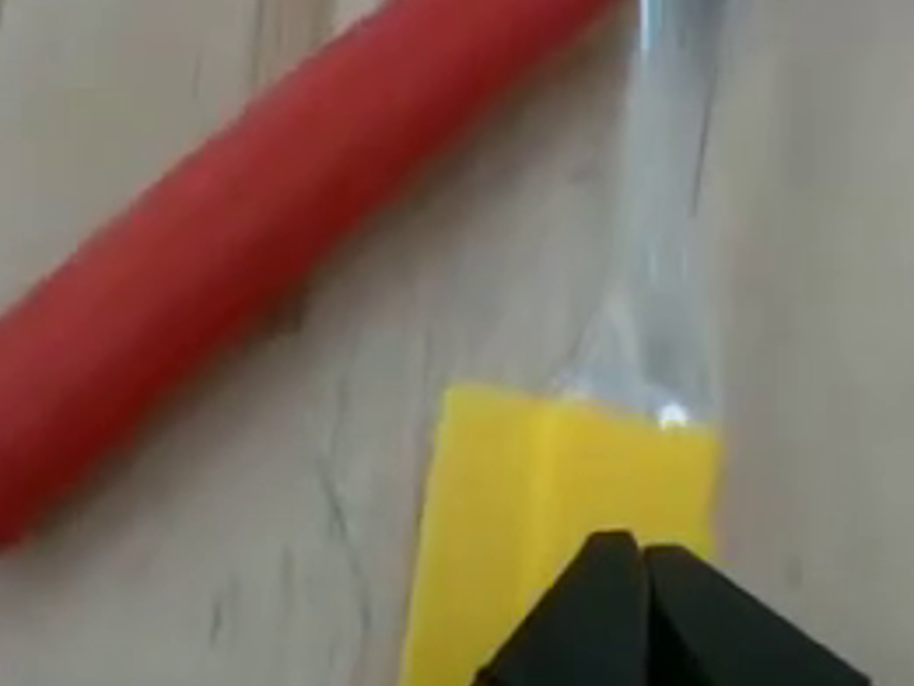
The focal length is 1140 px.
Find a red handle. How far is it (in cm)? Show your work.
Location: (194, 260)
Endpoints: (215, 142), (320, 259)
Apparent size = sqrt((320 - 215)^2 + (259 - 142)^2) = 157 px
True size ≈ 1.8 cm
Depth = focal length * true size / apparent size = 1140 * 1.8 / 157 = 13.1 cm
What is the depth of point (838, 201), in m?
0.160
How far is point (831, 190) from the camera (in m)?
0.160
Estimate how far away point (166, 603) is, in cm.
12.1
